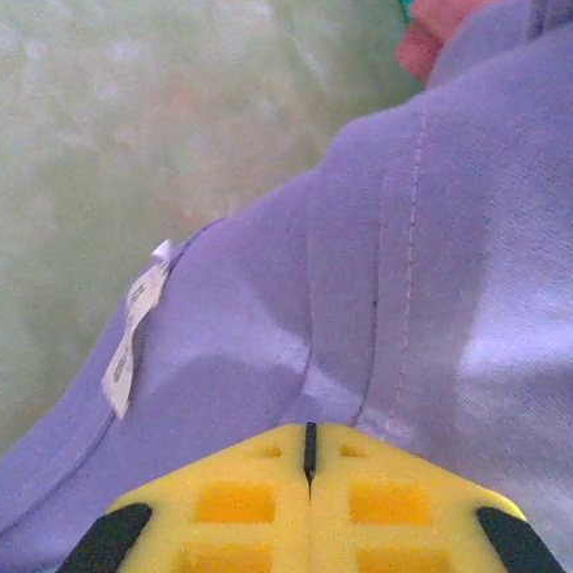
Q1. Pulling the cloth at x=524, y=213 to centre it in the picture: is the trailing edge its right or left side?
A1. Right.

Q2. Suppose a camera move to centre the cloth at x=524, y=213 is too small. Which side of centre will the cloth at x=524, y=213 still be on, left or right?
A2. Right.

